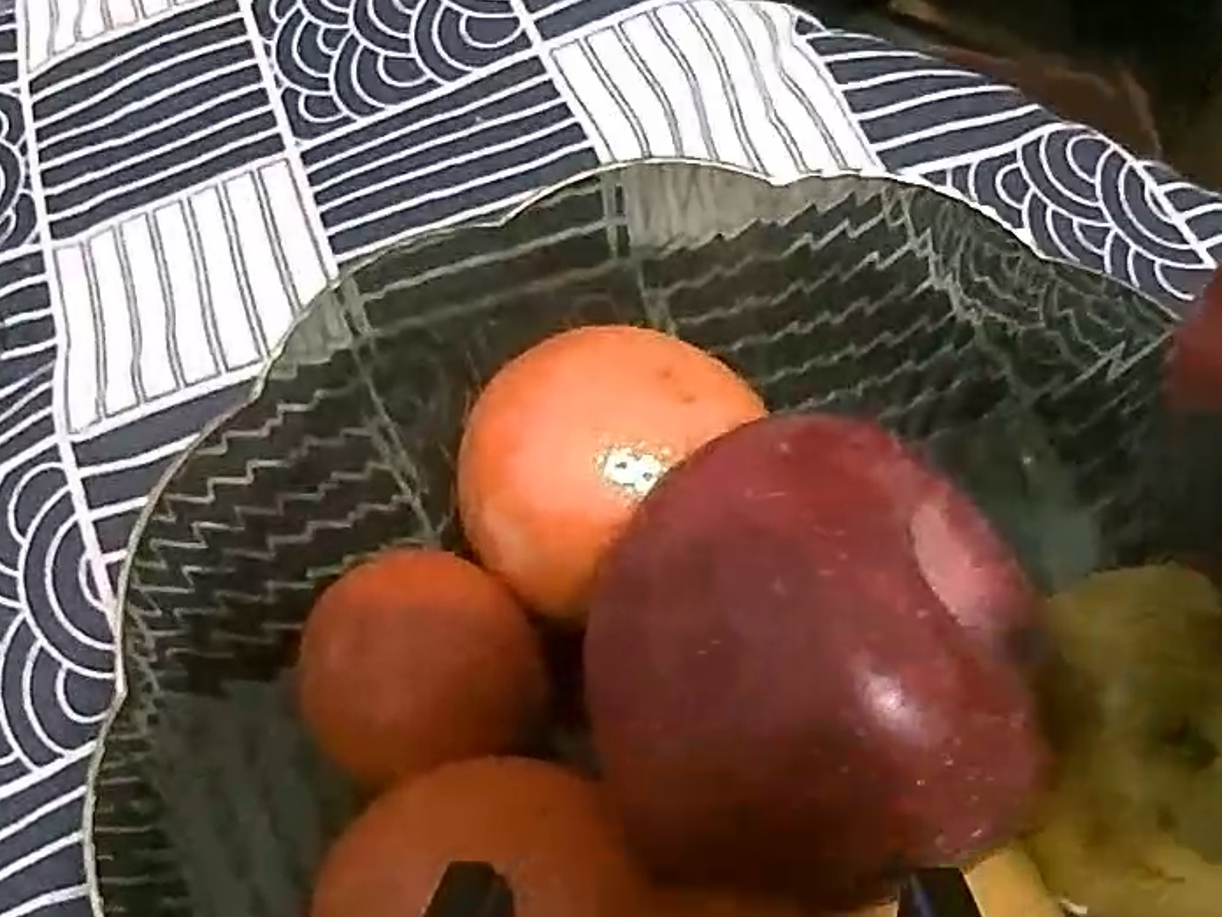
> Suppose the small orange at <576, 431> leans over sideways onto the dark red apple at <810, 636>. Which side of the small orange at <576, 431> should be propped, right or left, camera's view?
right
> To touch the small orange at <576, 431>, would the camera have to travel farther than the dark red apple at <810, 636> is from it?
yes
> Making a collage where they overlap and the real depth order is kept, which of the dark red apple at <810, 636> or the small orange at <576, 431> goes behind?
the small orange
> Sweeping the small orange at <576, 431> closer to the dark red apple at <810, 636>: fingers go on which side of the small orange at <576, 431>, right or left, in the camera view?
left
